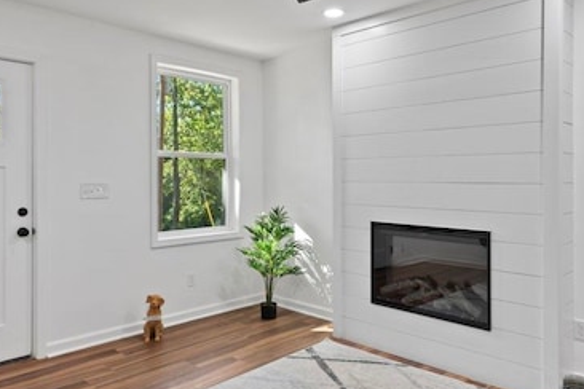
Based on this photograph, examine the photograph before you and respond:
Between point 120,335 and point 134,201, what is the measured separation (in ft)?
3.55

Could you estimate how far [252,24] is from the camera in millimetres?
3819

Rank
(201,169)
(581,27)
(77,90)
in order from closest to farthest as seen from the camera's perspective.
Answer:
(581,27) → (77,90) → (201,169)

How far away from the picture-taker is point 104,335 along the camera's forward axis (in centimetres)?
370

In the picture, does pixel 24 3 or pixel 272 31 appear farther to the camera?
pixel 272 31

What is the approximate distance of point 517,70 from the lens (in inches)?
118

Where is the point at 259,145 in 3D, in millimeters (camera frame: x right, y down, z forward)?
(-341, -489, 4931)

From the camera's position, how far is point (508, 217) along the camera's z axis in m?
3.02

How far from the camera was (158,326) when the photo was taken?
379 cm

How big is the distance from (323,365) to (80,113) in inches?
99.9

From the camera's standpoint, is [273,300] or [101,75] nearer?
[101,75]

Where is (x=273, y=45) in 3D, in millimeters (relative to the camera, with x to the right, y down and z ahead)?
(-175, -1345, 4422)

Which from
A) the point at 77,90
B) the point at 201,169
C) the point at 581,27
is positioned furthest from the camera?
the point at 201,169

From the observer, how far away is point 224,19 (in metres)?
3.68

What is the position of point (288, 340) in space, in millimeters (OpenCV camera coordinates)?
(-38, 1155, 3810)

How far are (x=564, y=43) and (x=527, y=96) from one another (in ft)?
1.11

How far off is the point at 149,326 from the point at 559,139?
3.10m

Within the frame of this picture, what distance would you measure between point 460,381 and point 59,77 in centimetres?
344

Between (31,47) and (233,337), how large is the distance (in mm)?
2617

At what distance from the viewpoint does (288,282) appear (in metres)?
4.77

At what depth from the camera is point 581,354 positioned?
9.86 feet

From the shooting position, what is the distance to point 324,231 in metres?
4.44

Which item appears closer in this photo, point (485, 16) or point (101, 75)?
point (485, 16)
